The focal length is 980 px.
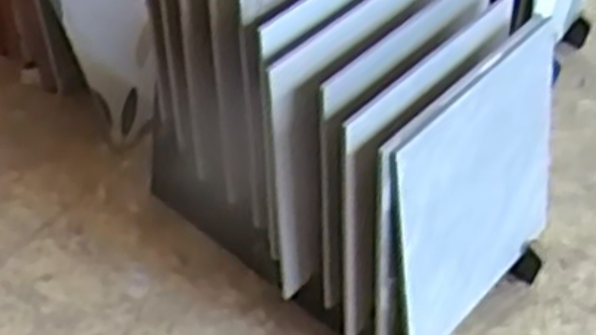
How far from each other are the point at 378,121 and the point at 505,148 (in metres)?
0.32

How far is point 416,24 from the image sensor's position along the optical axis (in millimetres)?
1262

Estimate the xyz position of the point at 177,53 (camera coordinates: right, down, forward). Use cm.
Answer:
(-17.5, -16.5, 140.7)

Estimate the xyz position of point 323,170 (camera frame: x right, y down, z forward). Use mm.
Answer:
(33, 4, 1251)

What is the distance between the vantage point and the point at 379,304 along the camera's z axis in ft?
4.40

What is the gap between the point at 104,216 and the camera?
165.6 cm

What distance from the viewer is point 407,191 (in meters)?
1.22

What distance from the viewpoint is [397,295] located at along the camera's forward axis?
133.6 centimetres

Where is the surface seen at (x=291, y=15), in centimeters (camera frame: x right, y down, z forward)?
(-0.8, -18.4, 117.6)

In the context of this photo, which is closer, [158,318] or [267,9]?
[267,9]

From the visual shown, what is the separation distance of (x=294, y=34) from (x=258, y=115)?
14.7 cm

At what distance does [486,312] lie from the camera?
4.957 ft

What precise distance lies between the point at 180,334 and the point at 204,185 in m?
0.24

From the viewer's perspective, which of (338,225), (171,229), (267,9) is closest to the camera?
(267,9)

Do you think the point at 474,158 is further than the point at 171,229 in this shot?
No

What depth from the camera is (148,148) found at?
5.307 ft

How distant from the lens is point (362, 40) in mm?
1214

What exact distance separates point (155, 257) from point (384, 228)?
1.576 ft

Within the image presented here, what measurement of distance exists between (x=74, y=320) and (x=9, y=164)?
34.8 cm

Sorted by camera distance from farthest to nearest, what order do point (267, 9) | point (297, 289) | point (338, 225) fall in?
point (297, 289), point (338, 225), point (267, 9)

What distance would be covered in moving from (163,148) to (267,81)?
406 millimetres

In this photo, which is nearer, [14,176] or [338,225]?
[338,225]

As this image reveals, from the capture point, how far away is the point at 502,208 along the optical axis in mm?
1476
